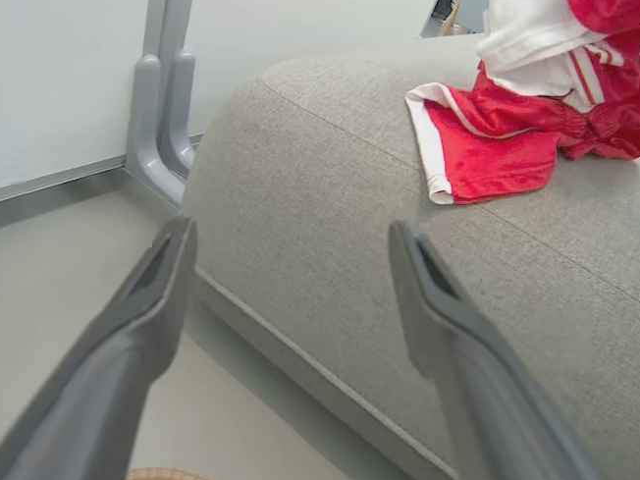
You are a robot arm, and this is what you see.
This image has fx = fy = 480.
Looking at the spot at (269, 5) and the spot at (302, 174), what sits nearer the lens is the spot at (302, 174).
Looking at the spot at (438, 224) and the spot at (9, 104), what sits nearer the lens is the spot at (438, 224).
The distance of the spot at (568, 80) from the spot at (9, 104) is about 56.1 centimeters.
